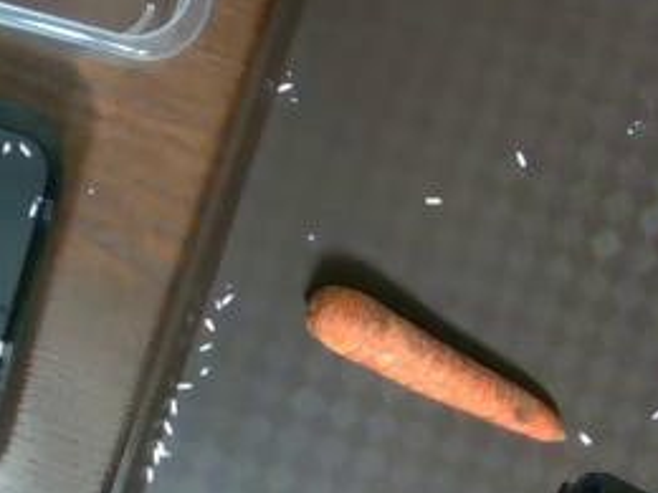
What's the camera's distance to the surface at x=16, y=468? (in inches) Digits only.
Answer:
13.4
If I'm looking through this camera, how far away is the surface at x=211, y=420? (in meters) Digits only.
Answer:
0.357
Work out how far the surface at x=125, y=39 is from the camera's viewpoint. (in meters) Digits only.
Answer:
0.339
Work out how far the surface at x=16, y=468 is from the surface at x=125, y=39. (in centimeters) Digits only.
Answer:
19.2
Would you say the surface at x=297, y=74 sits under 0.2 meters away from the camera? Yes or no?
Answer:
No
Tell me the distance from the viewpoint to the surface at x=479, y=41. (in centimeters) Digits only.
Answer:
37.5
